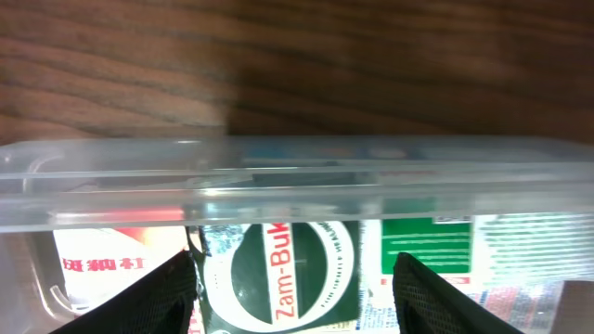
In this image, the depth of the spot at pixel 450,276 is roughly 11.3 cm.
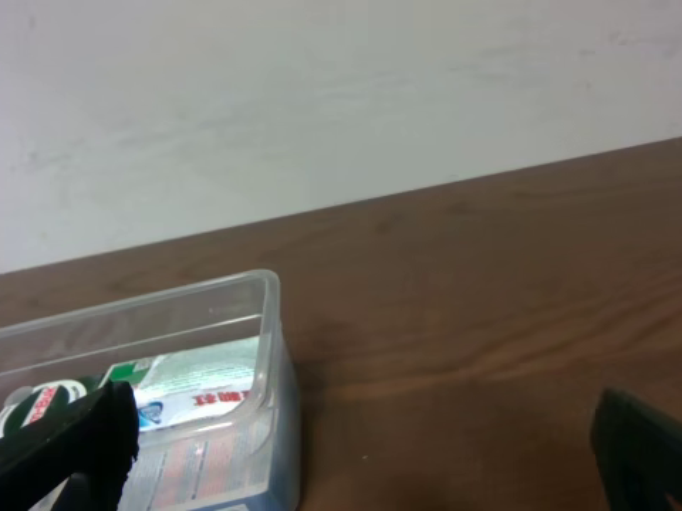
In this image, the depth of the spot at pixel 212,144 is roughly 58.1 cm.
